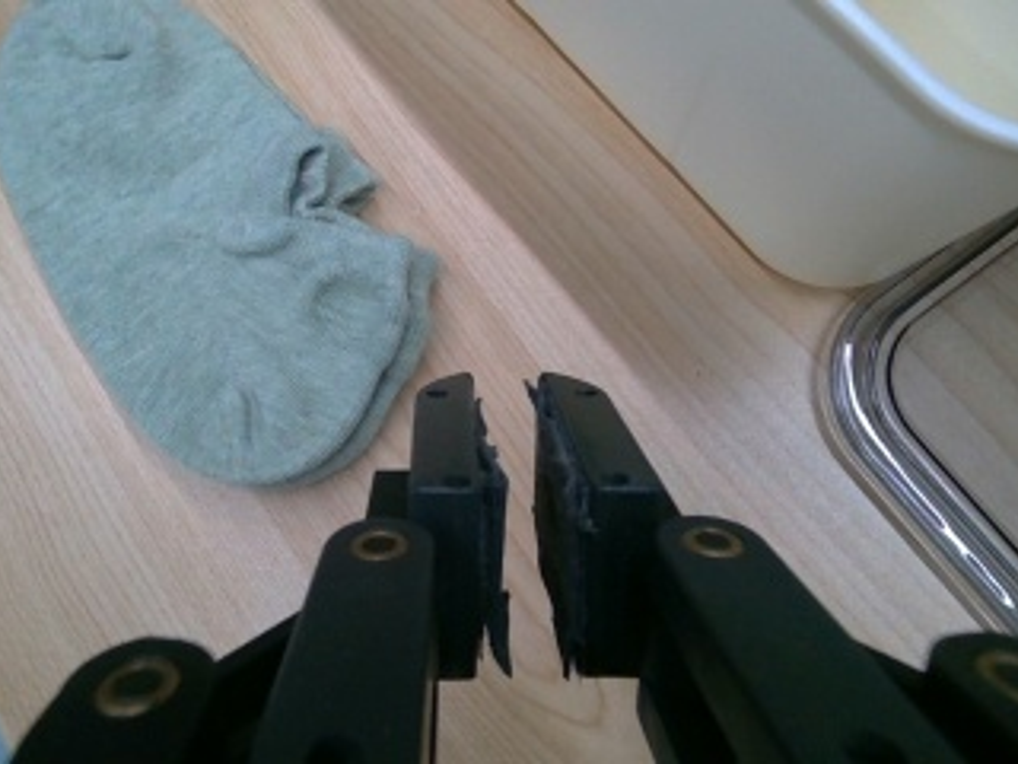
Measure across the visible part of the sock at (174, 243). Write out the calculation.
Real size: about 8.7 cm
Edge pixels: (68, 324), (325, 131)
Size in the image = sqrt((325 - 68)^2 + (324 - 131)^2) = 321 px
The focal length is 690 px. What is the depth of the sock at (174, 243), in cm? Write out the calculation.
Distance = focal length * real size / size in the image = 690 * 8.7 / 321 = 18.7 cm
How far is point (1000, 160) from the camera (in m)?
0.103
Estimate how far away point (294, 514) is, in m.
0.171
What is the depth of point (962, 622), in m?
0.156
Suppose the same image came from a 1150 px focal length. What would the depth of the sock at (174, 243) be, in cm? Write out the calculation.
Distance = focal length * real size / size in the image = 1150 * 8.7 / 321 = 31.2 cm
